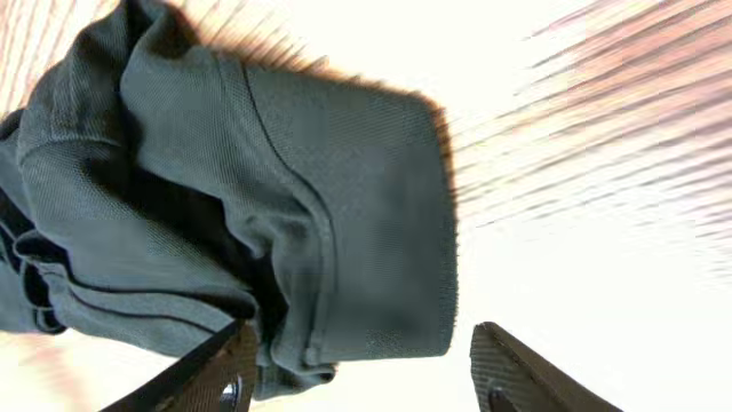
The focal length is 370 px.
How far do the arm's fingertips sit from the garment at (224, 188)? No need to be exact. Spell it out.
nine centimetres
